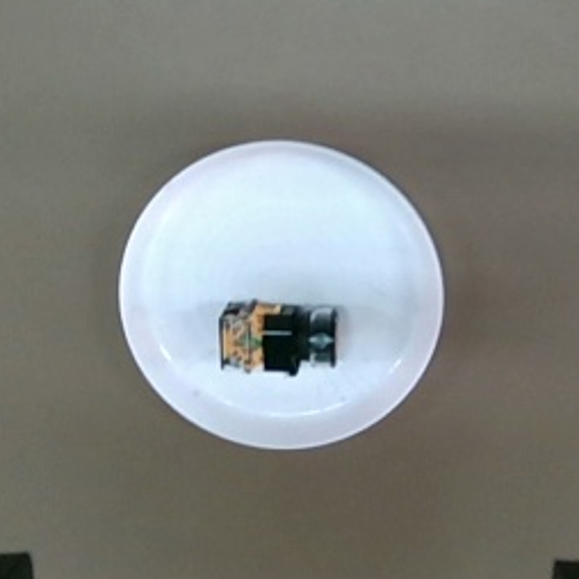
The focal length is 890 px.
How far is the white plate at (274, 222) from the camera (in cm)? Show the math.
Physical size ≈ 18.4 cm
Edge pixels: (119, 295), (441, 295)
Size in the image = 441 − 119 = 322 px
Distance = focal length × physical size / size in the image = 890 × 18.4 / 322 = 50.9 cm
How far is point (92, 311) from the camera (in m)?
0.526
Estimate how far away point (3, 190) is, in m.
0.507
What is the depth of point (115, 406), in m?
0.542
